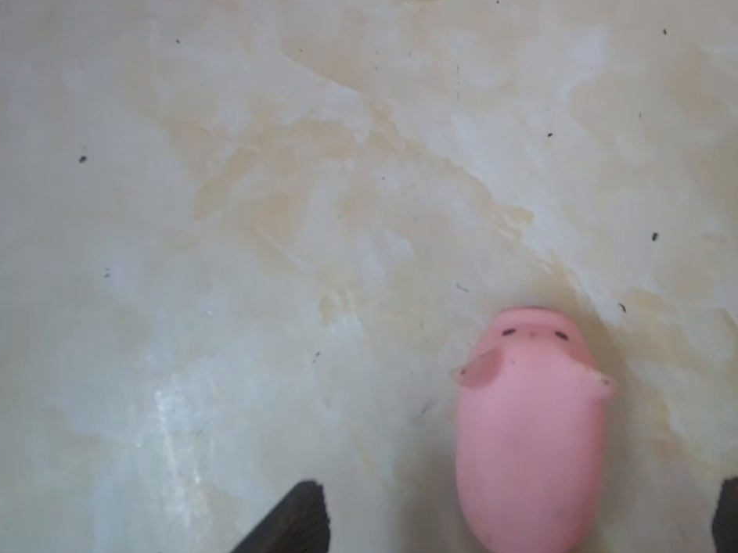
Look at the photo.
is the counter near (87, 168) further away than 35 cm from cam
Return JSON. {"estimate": false}
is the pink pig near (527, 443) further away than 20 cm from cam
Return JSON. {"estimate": false}
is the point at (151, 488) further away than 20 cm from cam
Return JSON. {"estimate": false}
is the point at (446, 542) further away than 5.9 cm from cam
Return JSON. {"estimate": true}
